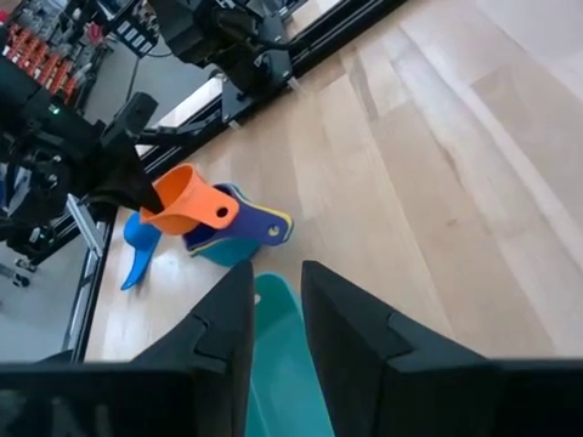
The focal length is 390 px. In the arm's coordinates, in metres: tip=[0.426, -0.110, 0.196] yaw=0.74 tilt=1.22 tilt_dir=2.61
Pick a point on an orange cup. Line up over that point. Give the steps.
Orange cup: at (196, 204)
Spot straight below the gripper: below the picture
Error right in the picture ≈ -0.149 m
Error up in the picture ≈ 0.205 m
Picture right, in the arm's axes = (cos(yaw), sin(yaw)) = (cos(0.74), sin(0.74)) = (0.738, 0.674)
Picture up, in the arm's axes = (-sin(yaw), cos(yaw)) = (-0.674, 0.738)
Move = error right * picture right + error up * picture up = -0.149 * (0.738, 0.674) + 0.205 * (-0.674, 0.738) = (-0.248, 0.051) m
Goal = tip + move = (0.426, -0.110) + (-0.248, 0.051) = (0.178, -0.059) m
Distance to move = sqrt((-0.248)^2 + 0.051^2) = 0.253 m
Lined up to begin with (within 0.02 m)? 0.253 >= 0.02, so no
